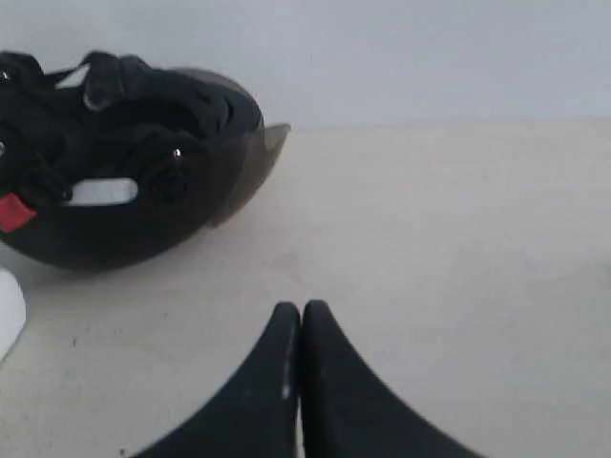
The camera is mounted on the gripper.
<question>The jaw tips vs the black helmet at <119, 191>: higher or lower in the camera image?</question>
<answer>Lower</answer>
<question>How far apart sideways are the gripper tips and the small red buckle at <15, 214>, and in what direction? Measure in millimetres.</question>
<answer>200 to the left</answer>
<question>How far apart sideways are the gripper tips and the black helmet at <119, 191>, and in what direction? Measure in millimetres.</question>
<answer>133 to the left</answer>
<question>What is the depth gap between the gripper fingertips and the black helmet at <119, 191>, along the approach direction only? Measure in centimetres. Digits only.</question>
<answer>23</answer>
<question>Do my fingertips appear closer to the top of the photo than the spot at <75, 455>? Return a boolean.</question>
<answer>True</answer>
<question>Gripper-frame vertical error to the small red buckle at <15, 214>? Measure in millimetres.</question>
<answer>48 down</answer>
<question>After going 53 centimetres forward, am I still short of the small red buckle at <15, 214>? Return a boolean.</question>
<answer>False</answer>
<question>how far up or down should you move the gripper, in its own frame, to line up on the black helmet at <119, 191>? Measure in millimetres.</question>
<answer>38 down</answer>
